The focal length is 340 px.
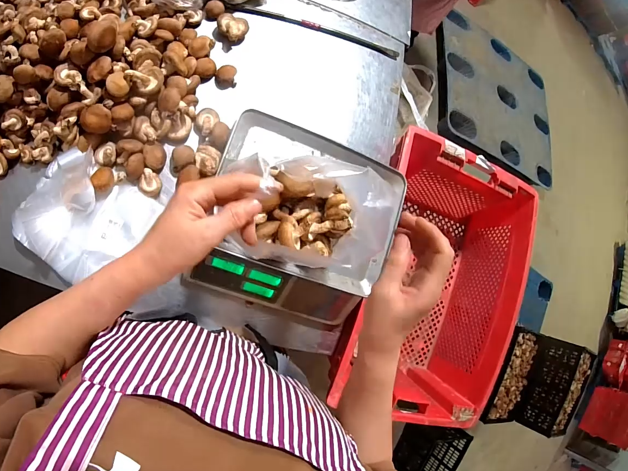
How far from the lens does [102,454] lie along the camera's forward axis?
14.8 centimetres

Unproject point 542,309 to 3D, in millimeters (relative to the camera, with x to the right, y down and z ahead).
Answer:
(1831, 545, 2135)

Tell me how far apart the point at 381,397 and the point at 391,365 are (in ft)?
0.148

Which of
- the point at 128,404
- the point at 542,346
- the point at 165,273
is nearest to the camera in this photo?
the point at 128,404

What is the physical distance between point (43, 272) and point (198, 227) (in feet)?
1.507

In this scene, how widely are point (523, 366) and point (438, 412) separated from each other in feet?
4.621

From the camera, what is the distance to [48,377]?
21.2 cm

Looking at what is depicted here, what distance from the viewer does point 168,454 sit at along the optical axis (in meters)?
0.178

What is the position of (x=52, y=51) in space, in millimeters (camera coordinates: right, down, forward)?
(-461, -353, 405)

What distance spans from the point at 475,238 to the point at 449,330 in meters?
0.292

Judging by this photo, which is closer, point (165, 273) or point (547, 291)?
point (165, 273)

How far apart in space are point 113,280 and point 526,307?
2562 millimetres

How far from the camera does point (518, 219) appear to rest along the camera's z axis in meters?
0.791

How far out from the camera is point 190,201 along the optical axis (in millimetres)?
278

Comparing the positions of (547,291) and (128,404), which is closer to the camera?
(128,404)

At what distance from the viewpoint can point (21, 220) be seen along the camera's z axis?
0.434 meters

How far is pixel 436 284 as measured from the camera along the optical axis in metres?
0.305

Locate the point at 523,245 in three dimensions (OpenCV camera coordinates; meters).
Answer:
(0.558, 0.023, 0.754)

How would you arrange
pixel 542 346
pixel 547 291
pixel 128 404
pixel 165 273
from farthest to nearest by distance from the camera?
pixel 547 291 > pixel 542 346 > pixel 165 273 > pixel 128 404

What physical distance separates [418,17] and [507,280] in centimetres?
122.6

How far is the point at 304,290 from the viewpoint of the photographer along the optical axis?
61.1 cm

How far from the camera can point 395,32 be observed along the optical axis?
29.80 inches
